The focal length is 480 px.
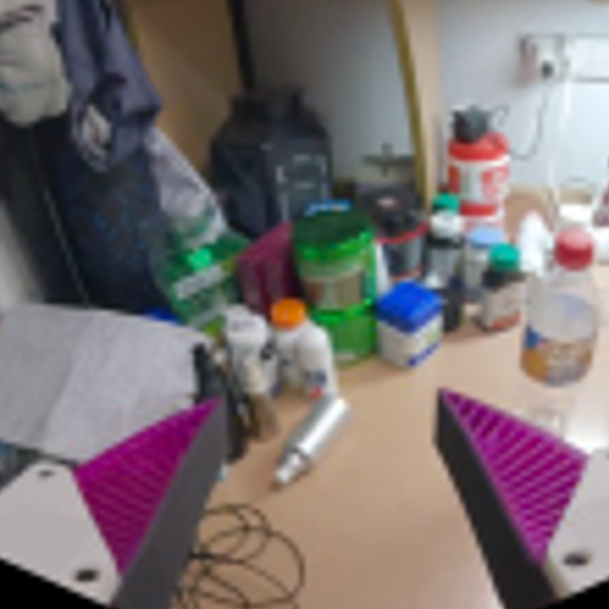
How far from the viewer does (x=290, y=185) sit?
0.706m

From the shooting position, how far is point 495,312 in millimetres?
605

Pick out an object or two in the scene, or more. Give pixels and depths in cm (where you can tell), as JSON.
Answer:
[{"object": "wooden desk", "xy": [373, 539], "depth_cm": 42.0}, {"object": "red cap", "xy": [573, 251], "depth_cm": 31.5}, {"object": "clear plastic bottle", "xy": [561, 340]}]

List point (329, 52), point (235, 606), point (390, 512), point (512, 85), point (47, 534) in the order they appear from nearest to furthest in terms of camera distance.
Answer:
1. point (47, 534)
2. point (235, 606)
3. point (390, 512)
4. point (512, 85)
5. point (329, 52)

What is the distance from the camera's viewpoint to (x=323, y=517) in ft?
1.478

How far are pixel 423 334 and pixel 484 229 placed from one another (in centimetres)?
20.2

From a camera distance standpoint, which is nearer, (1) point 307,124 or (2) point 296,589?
(2) point 296,589

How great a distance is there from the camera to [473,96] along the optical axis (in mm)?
825

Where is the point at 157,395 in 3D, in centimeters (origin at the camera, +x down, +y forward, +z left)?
(10.3, 50.1, 15.7)

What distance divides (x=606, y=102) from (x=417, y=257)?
49.7 centimetres

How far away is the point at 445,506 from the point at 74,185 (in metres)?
0.560

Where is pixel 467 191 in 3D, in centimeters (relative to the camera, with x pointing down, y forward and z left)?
(-17.3, 71.4, -25.7)

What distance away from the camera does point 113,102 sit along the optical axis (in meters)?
0.454

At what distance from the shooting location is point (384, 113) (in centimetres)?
90.7

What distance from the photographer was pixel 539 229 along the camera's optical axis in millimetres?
716

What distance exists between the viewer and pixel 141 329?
1.835 ft

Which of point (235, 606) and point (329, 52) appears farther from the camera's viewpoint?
point (329, 52)

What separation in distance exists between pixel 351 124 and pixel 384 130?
7.2cm
